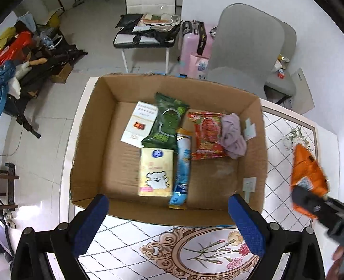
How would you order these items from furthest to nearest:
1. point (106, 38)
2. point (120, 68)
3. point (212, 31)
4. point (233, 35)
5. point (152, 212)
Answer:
point (106, 38)
point (120, 68)
point (212, 31)
point (233, 35)
point (152, 212)

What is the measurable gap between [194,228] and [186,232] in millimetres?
21

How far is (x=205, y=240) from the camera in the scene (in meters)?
0.286

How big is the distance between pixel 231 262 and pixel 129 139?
1.389 feet

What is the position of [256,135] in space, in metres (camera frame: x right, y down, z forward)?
(0.175, -0.012, 0.268)

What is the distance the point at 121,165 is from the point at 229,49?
774mm

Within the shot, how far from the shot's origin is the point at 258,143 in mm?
258

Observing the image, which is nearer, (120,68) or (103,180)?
(103,180)

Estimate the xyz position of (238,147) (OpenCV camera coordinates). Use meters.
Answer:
(0.147, 0.013, 0.296)

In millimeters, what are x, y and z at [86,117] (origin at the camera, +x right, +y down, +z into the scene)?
(-158, -45, 237)

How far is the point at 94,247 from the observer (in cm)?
26.2

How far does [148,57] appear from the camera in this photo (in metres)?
1.307

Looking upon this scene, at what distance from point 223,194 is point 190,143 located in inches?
5.62

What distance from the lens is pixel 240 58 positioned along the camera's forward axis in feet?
2.225

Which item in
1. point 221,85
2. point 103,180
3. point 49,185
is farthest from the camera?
point 49,185

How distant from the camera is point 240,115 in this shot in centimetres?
34.9

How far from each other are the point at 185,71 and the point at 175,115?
89.7 cm

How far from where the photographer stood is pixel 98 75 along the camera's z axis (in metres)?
1.236

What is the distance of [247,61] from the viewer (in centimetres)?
68.5

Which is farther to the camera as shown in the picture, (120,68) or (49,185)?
(120,68)

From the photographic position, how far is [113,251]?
10.43 inches

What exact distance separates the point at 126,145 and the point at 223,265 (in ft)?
1.340
